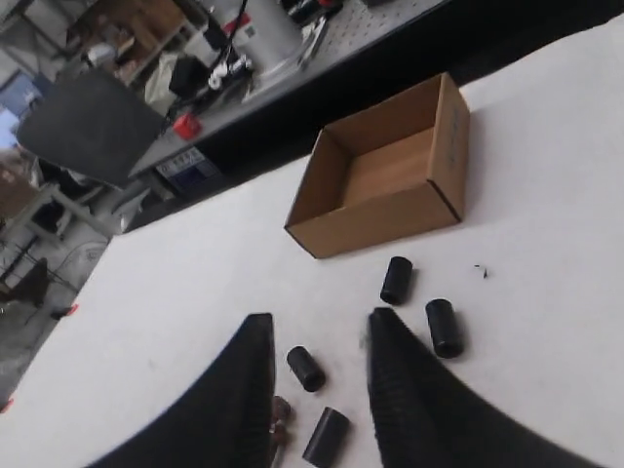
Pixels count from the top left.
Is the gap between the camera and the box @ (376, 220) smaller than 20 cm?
No

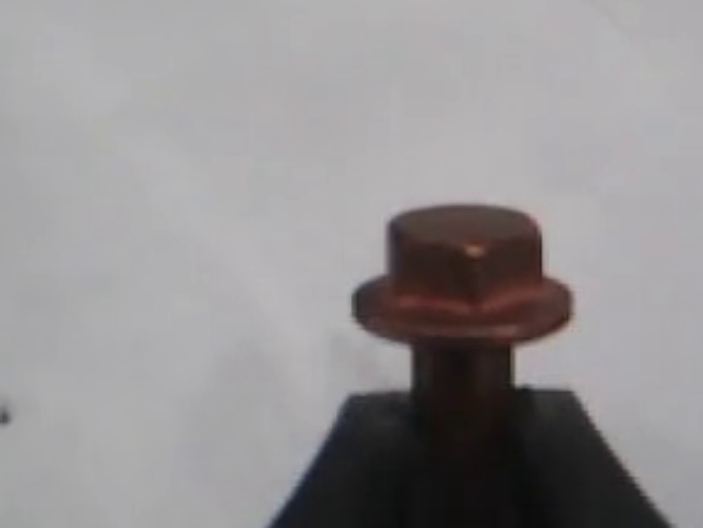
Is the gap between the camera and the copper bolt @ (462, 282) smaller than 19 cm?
Yes

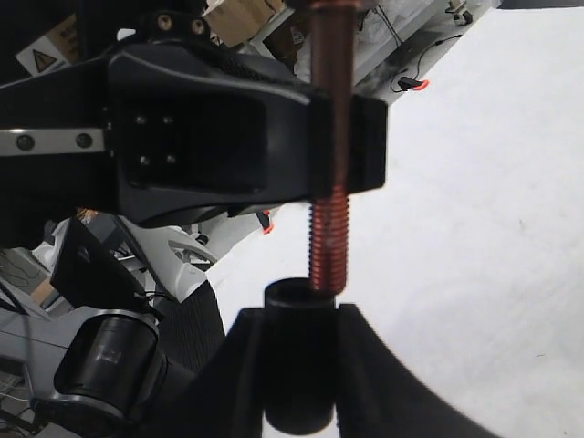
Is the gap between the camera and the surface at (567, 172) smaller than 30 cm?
No

